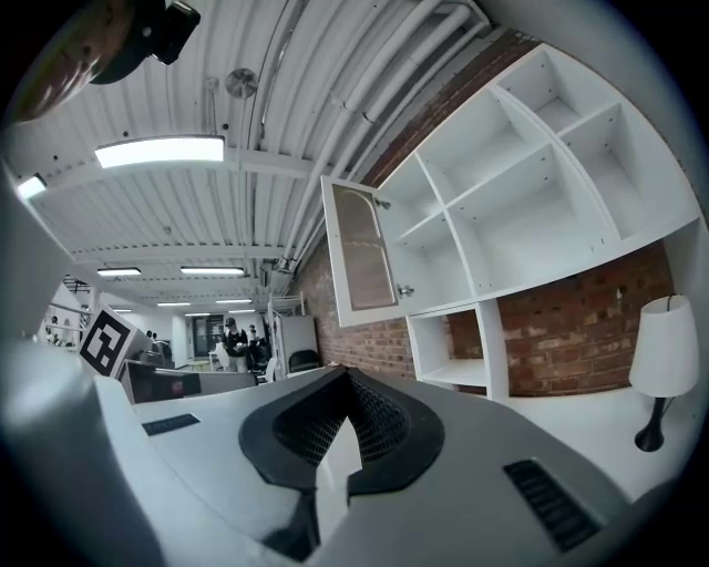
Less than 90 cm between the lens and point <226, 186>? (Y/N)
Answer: N
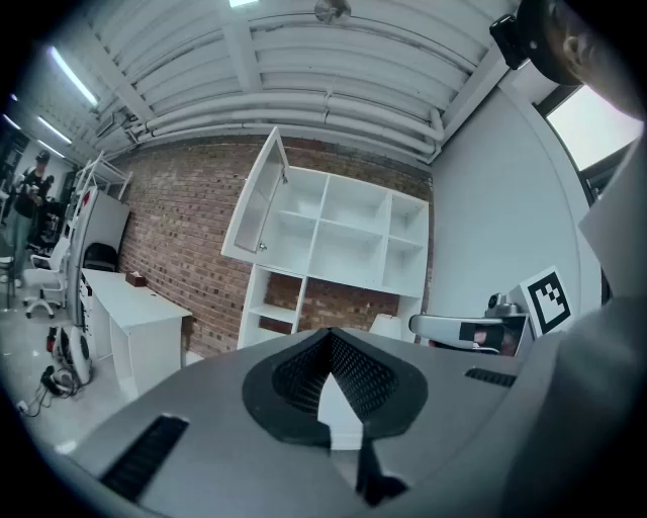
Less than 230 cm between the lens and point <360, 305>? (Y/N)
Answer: Y
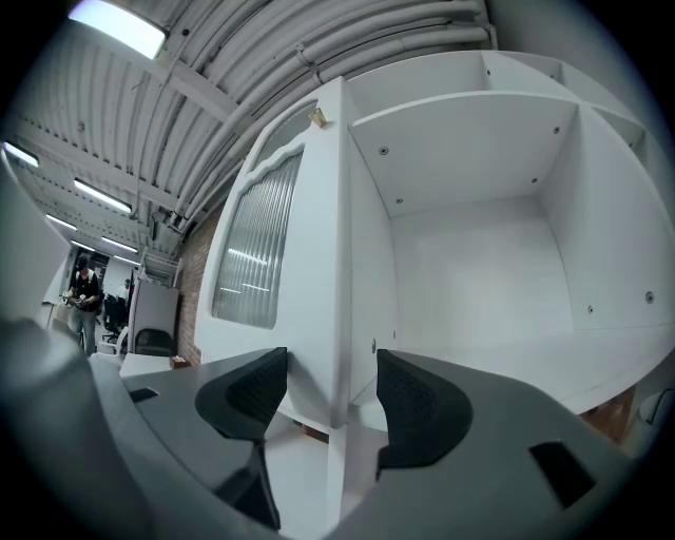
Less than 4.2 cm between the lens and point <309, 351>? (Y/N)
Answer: N
